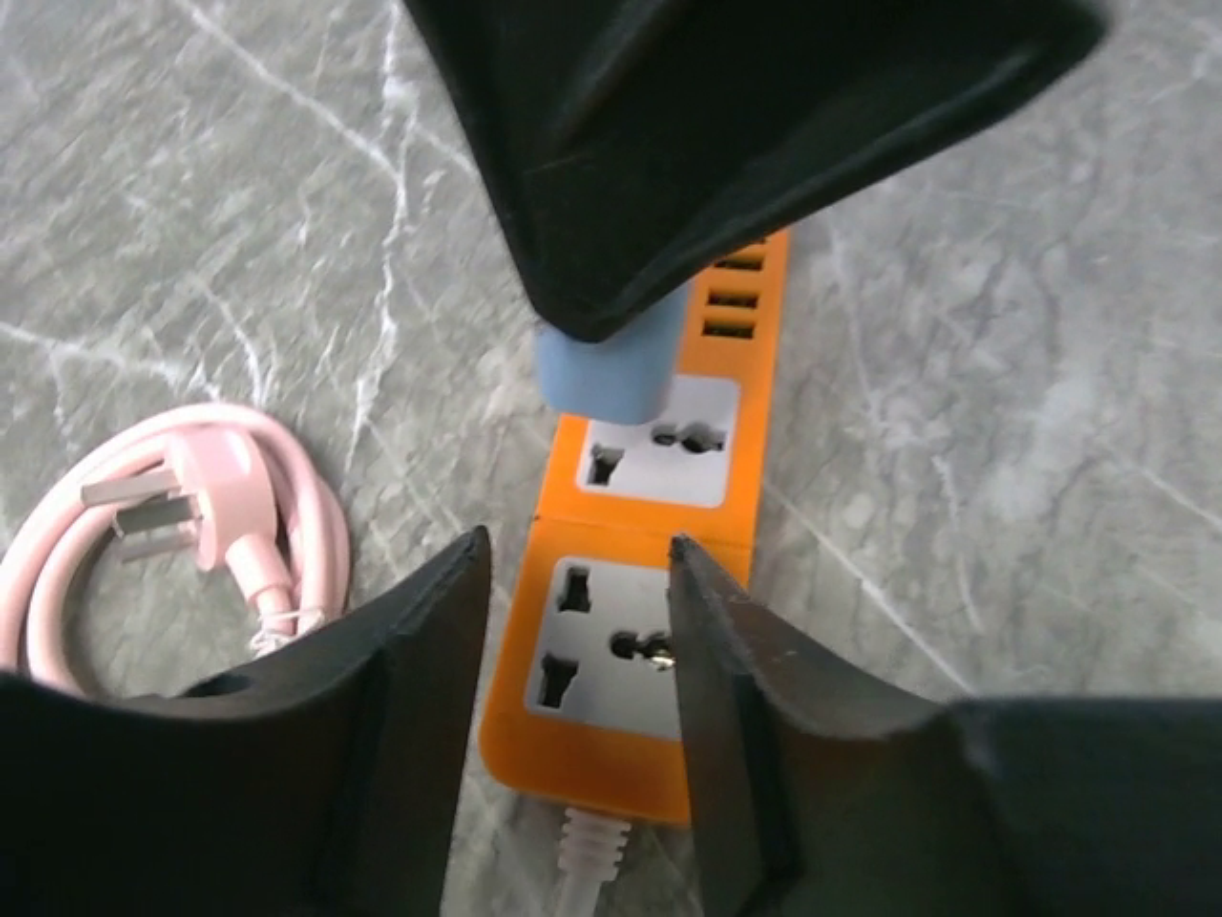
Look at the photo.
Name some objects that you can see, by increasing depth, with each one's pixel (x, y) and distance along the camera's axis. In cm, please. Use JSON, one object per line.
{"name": "light blue cylinder", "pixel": [623, 379], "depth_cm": 13.1}
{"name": "orange power strip", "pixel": [550, 723], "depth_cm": 14.7}
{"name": "pink power cord", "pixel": [226, 482], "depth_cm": 18.0}

